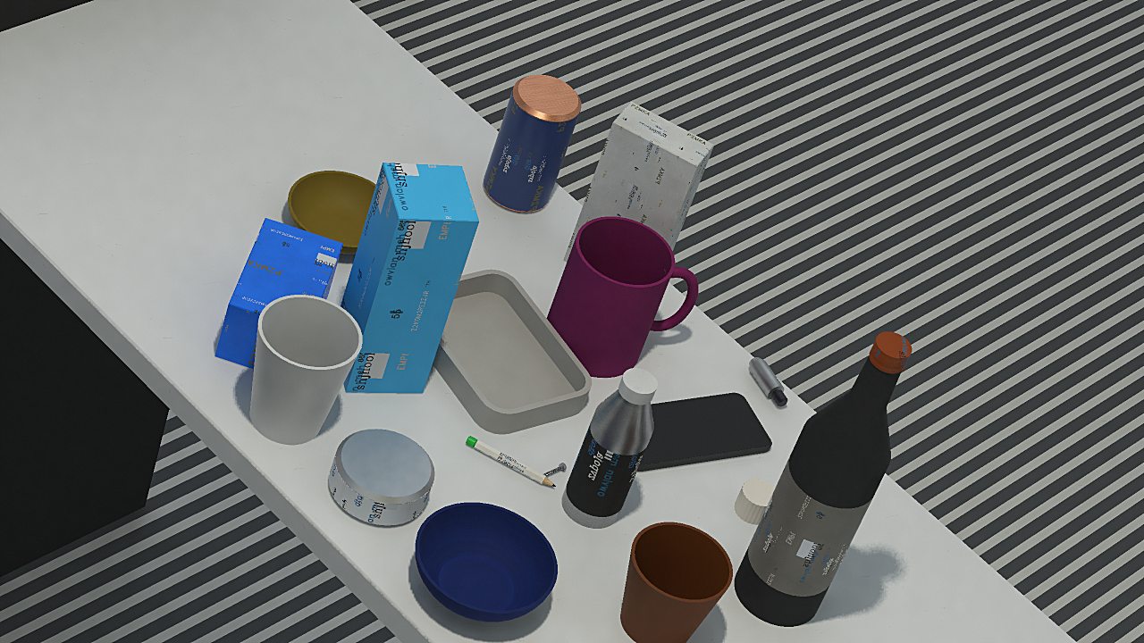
Query: How long would a straight line from the bottle @ (822,495) to the box @ (274,278) be?
Result: 0.5 m
Query: How long would a straight line from the pencil @ (508,461) to pixel (38,439) be?
Result: 0.9 m
Query: depth from camera for pixel (586,125)
Result: 4.3 m
Query: Say the depth of the pencil @ (508,461).
Result: 2.5 m
Query: Please compute the straight-line distance between the bowl @ (484,562) and pixel (685,417).
Result: 0.3 m
